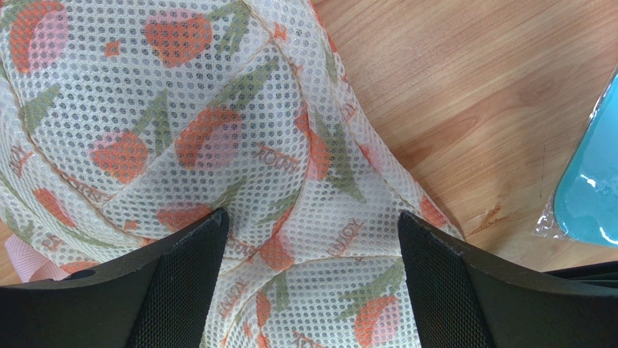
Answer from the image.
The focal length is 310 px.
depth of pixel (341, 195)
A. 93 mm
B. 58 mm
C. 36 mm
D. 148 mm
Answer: D.
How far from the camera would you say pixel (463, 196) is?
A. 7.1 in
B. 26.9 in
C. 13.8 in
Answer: A.
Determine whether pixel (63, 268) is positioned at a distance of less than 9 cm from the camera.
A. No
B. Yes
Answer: A.
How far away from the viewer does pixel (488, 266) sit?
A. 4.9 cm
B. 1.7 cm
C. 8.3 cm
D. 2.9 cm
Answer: C.
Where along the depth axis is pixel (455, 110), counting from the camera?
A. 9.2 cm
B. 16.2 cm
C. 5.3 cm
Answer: B.
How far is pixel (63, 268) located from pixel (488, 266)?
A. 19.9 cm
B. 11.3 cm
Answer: A.
